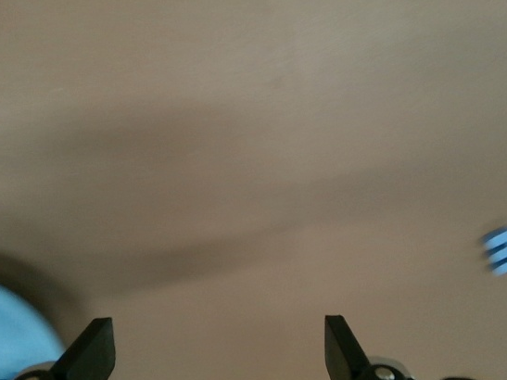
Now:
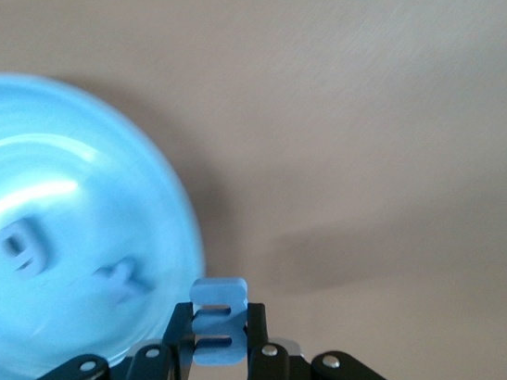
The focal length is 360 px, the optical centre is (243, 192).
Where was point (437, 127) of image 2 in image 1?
[239, 298]
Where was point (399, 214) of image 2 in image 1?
[214, 347]
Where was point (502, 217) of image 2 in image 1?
[279, 350]
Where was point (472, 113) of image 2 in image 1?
[261, 291]
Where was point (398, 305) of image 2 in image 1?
out of view
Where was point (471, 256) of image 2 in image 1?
[259, 372]
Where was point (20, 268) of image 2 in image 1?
out of view
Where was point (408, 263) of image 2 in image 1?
[219, 376]
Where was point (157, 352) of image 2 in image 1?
on the gripper
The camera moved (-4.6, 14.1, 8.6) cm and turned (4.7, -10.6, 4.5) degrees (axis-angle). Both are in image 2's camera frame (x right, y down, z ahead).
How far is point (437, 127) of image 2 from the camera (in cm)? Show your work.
Match in image 1: (239, 298)
Lens distortion: small
Without the rotation = (239, 298) rotated by (-4.7, 10.6, -4.5) degrees = (317, 331)
Disparity in y = 331 - 127 = 204 px
Pixels from centre = 331 - 192 = 139 px
Depth = (focal length * move down - pixels from centre * move ahead) / disparity = (360 * 14.1 - 139 * 8.6) / 204 = (5076 - 1195.4) / 204 = 3880.6 / 204 = 19.0 cm
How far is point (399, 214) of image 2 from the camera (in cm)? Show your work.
Match in image 1: (214, 347)
Lens distortion: small
Without the rotation = (214, 347) rotated by (-4.7, 10.6, -4.5) degrees = (295, 384)
Disparity in y = 384 - 214 = 170 px
Pixels from centre = 384 - 192 = 192 px
Depth = (focal length * move down - pixels from centre * move ahead) / disparity = (360 * 14.1 - 192 * 8.6) / 170 = (5076 - 1651.2) / 170 = 3424.8 / 170 = 20.1 cm
